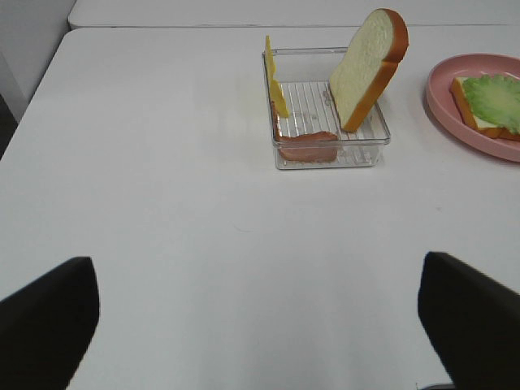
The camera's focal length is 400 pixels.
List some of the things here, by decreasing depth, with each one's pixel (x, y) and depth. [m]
- clear plastic container: [303, 75], 0.588 m
- pink plate: [440, 101], 0.556 m
- yellow cheese slice: [276, 96], 0.528 m
- bread slice: [491, 130], 0.495 m
- bread slice: [373, 55], 0.470 m

